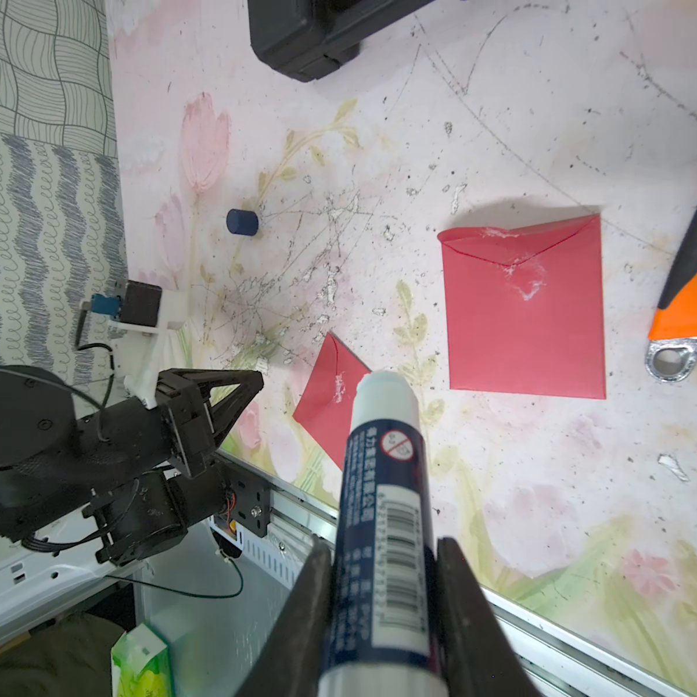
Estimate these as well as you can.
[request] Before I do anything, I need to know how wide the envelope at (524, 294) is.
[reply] 10.7 centimetres.
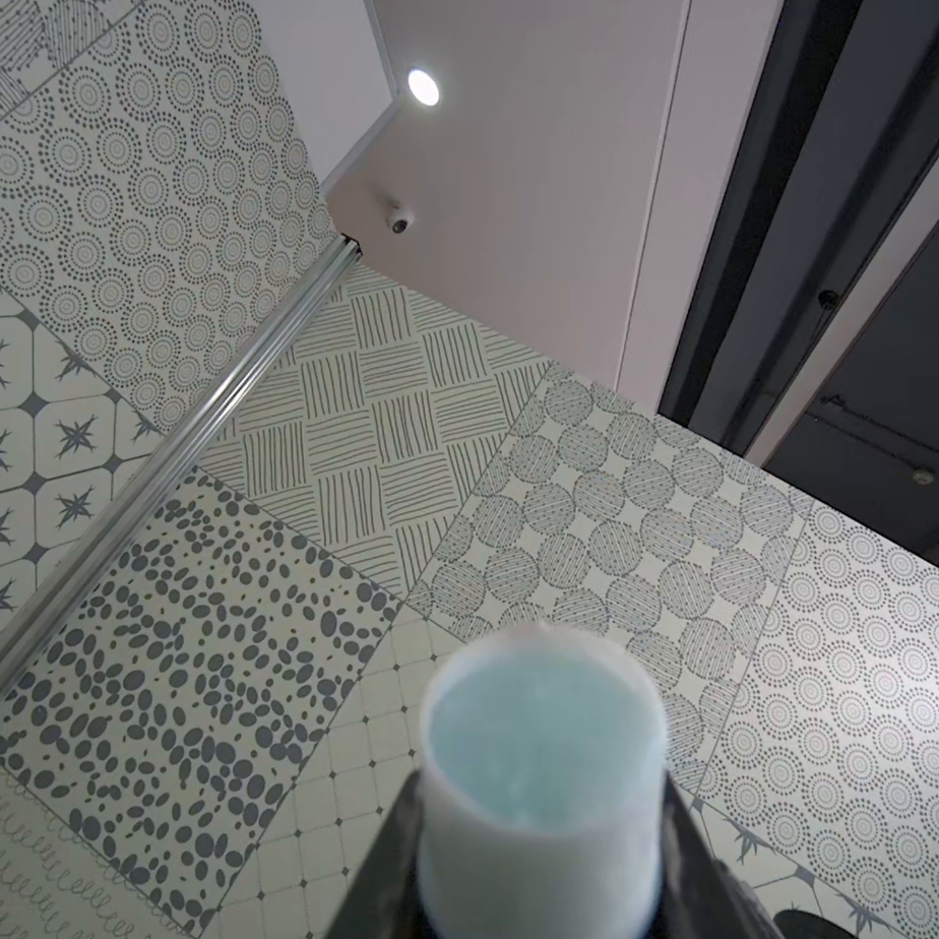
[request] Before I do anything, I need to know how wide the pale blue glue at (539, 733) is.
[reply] 1.8 centimetres.
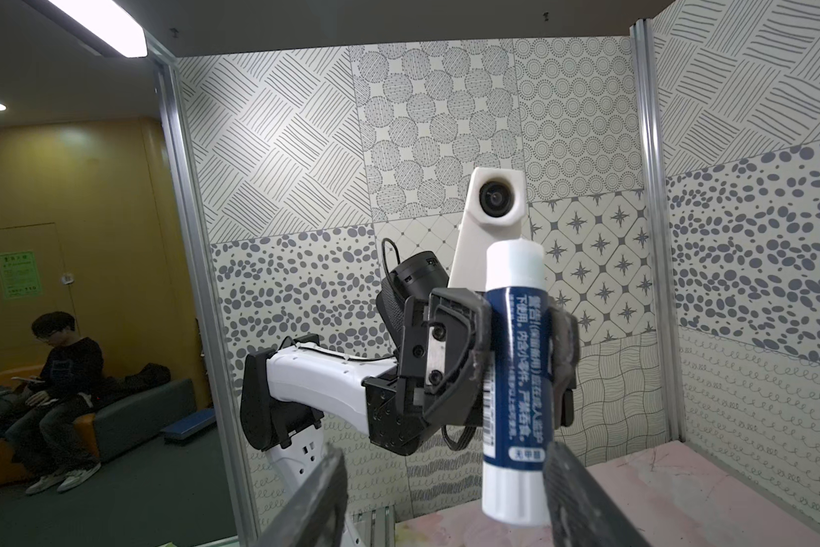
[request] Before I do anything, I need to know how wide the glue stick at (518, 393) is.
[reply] 2.2 centimetres.
